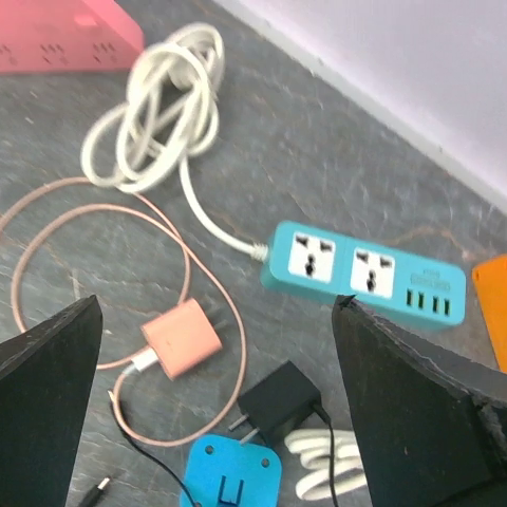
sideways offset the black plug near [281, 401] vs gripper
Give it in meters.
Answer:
right 0.04 meters
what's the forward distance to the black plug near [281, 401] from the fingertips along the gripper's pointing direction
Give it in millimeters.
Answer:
39 millimeters
